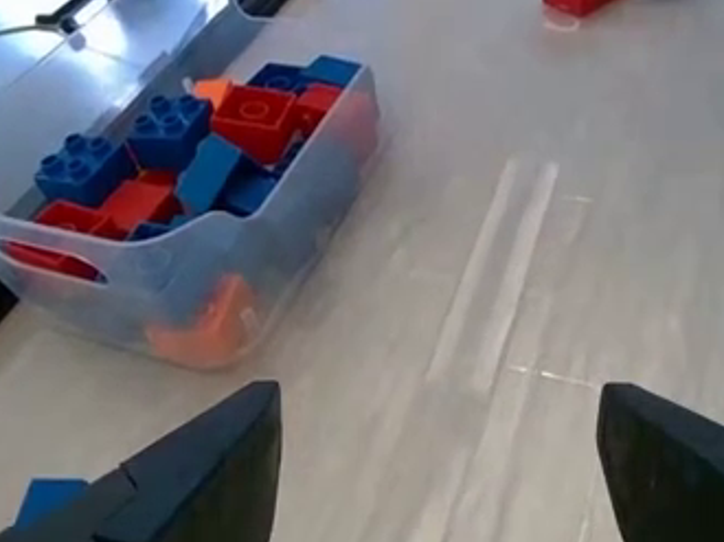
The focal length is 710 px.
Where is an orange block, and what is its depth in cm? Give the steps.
Location: (205, 345)
Endpoints: (167, 359), (253, 301)
Apparent span = √((253 - 167)² + (359 - 301)²) = 104 px
Real span ≈ 4.2 cm
Depth = focal length · real span / apparent span = 710 · 4.2 / 104 = 28.7 cm
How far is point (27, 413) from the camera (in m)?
0.293
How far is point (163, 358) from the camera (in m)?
0.297
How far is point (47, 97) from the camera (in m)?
0.332
